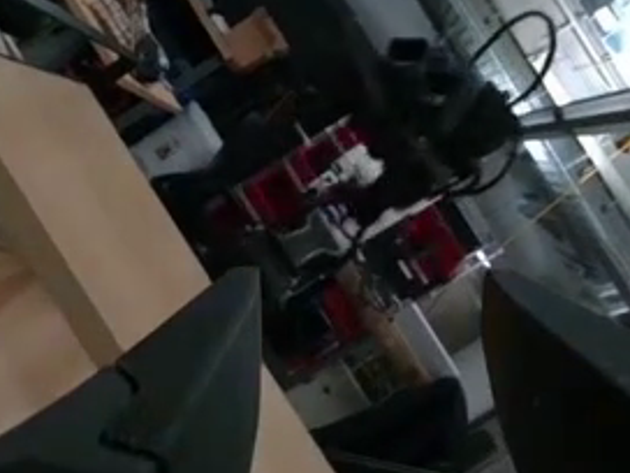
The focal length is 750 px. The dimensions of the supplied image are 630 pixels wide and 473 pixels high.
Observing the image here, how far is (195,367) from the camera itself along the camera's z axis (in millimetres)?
75

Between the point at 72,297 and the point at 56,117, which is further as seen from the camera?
the point at 56,117

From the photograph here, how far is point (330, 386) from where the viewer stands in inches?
137.61

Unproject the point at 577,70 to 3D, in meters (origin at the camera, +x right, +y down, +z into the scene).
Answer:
(1.438, -0.909, 4.063)

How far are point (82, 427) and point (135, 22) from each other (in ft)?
7.209

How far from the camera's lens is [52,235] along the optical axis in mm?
265

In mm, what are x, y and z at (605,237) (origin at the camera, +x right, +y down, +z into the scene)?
(1644, 2, 4271)

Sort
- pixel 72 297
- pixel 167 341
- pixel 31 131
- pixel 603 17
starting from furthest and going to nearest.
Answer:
pixel 603 17 > pixel 31 131 > pixel 72 297 > pixel 167 341

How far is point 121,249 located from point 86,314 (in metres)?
0.067

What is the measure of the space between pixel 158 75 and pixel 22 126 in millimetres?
1957

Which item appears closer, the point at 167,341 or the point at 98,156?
the point at 167,341

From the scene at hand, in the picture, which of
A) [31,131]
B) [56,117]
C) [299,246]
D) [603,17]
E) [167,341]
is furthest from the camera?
[603,17]

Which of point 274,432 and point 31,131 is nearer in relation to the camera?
point 31,131

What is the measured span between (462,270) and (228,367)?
383.8cm

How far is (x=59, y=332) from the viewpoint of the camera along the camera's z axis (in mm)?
582

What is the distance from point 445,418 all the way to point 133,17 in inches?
56.81

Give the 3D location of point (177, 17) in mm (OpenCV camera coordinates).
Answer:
(-708, -1123, 3766)

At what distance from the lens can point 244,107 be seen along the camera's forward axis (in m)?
3.864

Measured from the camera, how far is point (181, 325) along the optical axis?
3.41 inches

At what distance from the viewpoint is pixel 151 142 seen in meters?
3.635

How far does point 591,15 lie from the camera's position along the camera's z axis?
3.745m

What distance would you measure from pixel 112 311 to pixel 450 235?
11.738 ft

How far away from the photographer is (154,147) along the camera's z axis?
11.914 feet
